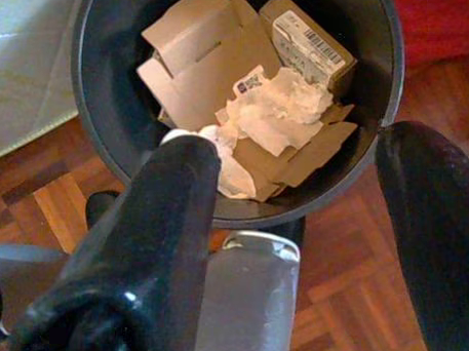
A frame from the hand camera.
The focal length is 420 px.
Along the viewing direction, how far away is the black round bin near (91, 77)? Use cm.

39.1 centimeters.

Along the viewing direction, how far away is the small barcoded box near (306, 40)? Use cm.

47.2 centimeters.

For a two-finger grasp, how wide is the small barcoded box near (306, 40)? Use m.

0.058 meters.

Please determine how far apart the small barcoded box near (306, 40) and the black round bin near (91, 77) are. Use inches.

9.0 inches.

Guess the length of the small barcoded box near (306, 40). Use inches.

5.2 inches.

